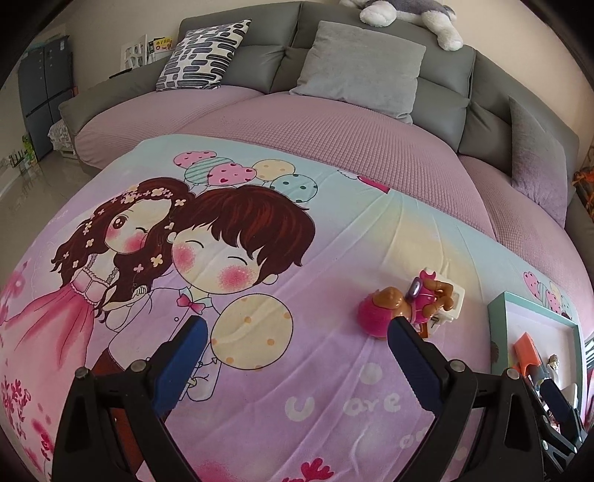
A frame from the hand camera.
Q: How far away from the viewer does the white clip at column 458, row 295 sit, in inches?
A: Looks like 6.8 inches.
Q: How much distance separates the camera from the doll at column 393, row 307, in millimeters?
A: About 150 millimeters.
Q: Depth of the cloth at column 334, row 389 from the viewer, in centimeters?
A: I'd say 14.5 centimeters.
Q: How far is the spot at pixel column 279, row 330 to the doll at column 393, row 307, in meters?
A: Roughly 0.087 meters.
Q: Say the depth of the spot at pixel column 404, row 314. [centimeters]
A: The spot at pixel column 404, row 314 sits about 15.3 centimeters away.
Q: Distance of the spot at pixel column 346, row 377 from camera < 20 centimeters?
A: Yes.
